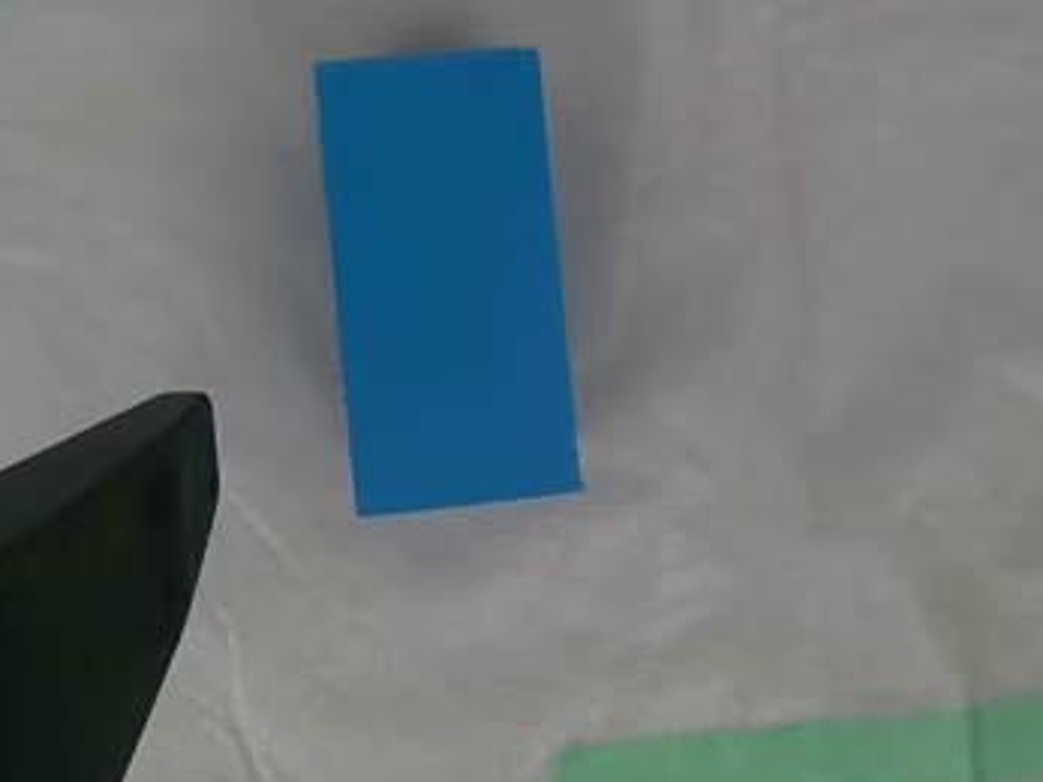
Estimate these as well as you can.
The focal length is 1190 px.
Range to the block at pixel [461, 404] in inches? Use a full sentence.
The block at pixel [461, 404] appears at a camera distance of 8.0 inches.

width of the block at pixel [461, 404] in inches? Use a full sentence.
The width of the block at pixel [461, 404] is 1.5 inches.

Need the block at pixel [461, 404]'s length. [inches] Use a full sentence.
At its longest, the block at pixel [461, 404] measures roughly 3.1 inches.

